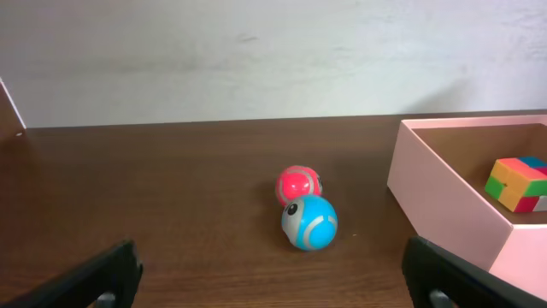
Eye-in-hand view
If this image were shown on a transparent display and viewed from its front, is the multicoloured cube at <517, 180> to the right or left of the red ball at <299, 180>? right
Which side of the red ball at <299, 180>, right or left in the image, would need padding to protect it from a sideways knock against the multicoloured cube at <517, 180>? right
